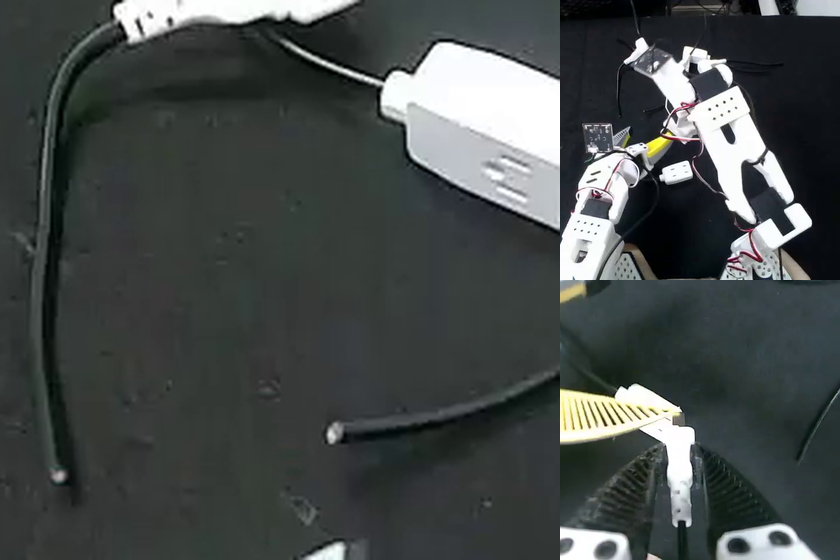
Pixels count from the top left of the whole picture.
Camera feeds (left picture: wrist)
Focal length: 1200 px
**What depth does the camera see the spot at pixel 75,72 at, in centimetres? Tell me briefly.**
Along the camera's viewing axis, the spot at pixel 75,72 is 28.0 centimetres out.

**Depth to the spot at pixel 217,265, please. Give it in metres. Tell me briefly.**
The estimated depth of the spot at pixel 217,265 from the camera is 0.256 metres.

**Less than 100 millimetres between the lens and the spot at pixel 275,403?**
No.

